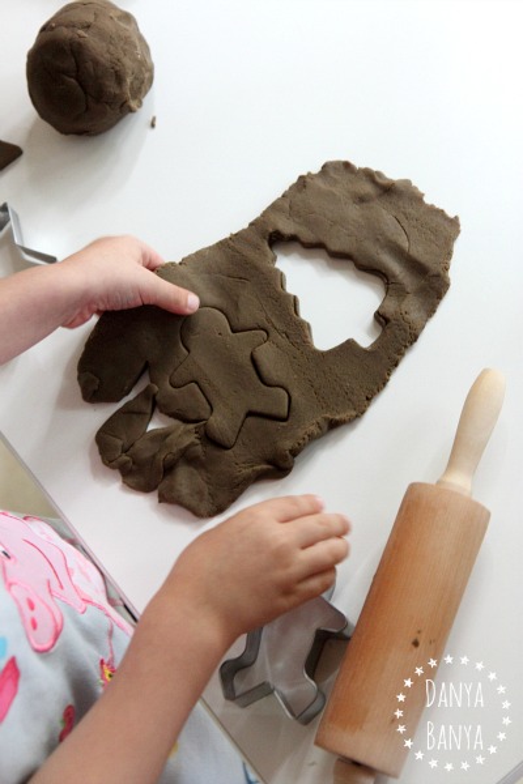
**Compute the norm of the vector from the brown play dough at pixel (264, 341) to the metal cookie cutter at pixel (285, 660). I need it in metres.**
approximately 0.198 m

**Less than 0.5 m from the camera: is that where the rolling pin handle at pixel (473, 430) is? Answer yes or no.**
no

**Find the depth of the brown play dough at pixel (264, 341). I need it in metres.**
approximately 0.703 m

